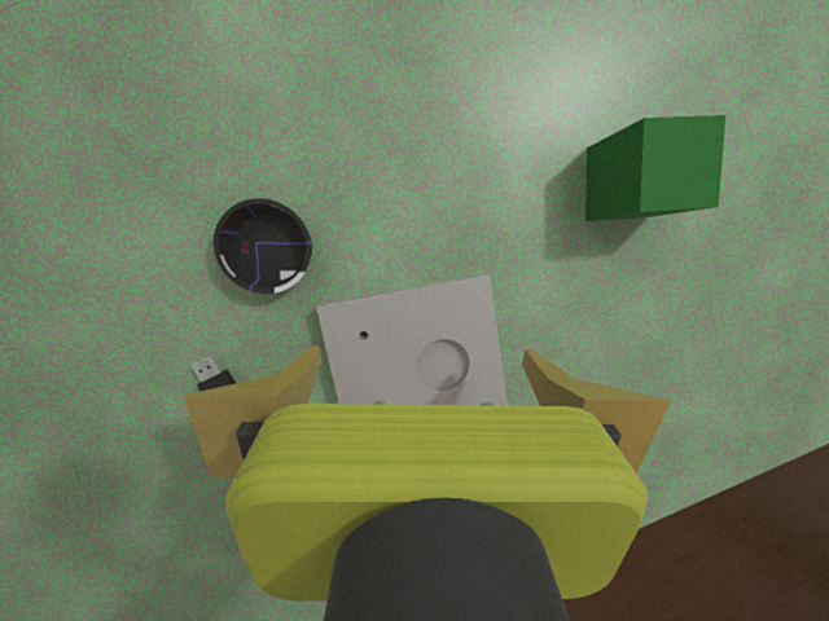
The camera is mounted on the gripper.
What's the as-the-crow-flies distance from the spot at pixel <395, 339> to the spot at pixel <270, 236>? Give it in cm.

Around 9.5 cm

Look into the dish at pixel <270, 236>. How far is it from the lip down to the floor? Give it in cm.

Around 1.3 cm

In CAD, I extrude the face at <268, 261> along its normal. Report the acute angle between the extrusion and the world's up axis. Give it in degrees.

Around 0 deg

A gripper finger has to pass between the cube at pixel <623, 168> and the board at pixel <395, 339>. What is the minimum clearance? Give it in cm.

Around 7.5 cm

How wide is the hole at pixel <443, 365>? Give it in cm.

Around 3.4 cm

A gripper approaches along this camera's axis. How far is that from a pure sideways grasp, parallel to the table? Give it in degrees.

Around 79 deg

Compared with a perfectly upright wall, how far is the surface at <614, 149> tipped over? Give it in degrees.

Around 0 deg

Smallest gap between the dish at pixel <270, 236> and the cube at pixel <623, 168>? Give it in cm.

Around 17.3 cm

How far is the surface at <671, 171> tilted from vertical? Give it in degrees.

Around 90 deg

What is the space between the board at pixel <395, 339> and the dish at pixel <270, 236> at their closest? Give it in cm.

Around 1.7 cm

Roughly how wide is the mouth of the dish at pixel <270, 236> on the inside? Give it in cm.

Around 4.6 cm

